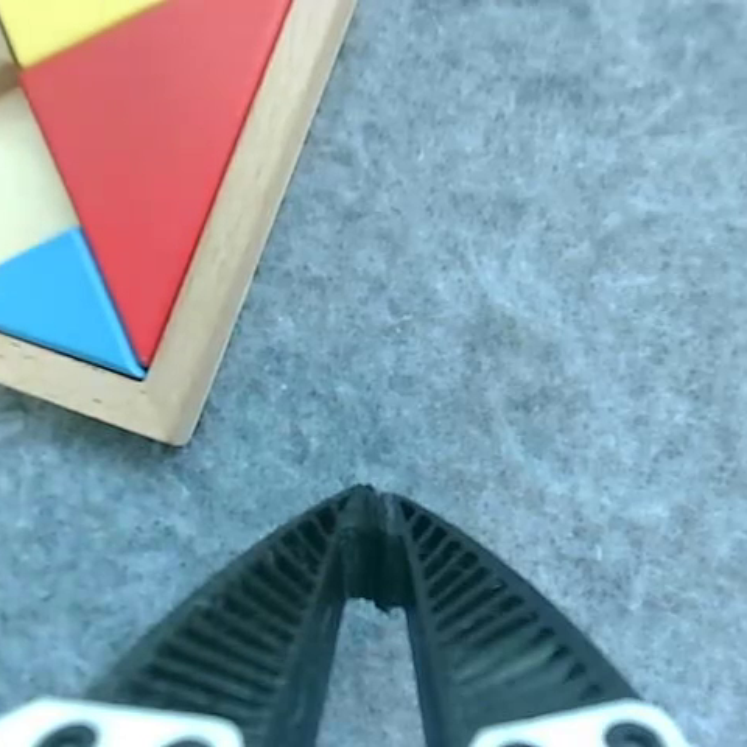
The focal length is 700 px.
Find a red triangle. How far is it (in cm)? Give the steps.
Pixel: (142, 108)
Opposite edges: (35, 112), (218, 183)
Span in pixels = √((218 - 35)² + (183 - 112)²) = 196 px
True span ≈ 4.1 cm
Distance = focal length × true span / span in pixels = 700 × 4.1 / 196 = 14.6 cm
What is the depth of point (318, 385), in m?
0.14
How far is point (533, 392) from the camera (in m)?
0.14
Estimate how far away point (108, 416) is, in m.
0.13
